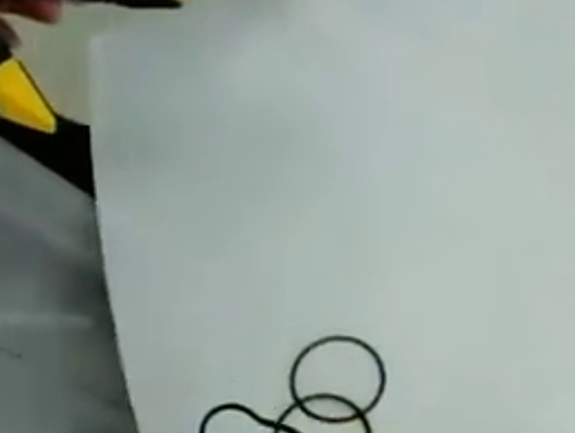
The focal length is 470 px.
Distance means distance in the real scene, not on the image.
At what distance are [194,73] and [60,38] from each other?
2604 millimetres

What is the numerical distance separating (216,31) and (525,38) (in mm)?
300

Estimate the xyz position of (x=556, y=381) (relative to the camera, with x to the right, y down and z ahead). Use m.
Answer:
(0.129, 0.079, 0.186)

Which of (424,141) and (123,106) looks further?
(123,106)

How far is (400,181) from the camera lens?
0.277 meters

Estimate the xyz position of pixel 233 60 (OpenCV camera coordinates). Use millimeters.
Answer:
(-48, -137, 391)

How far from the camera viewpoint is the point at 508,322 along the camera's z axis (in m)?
0.210

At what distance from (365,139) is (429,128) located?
0.046 m

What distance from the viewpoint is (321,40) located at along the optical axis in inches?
15.55

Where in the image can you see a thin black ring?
(229, 418)

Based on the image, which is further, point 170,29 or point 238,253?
point 170,29

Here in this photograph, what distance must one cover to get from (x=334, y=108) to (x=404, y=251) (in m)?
0.132

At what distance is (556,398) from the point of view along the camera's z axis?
18.0cm

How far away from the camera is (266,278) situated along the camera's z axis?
0.247m

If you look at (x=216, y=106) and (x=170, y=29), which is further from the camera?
(x=170, y=29)

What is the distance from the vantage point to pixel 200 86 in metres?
0.373

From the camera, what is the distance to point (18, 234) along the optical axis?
0.249 metres

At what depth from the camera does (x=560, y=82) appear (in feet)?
1.067
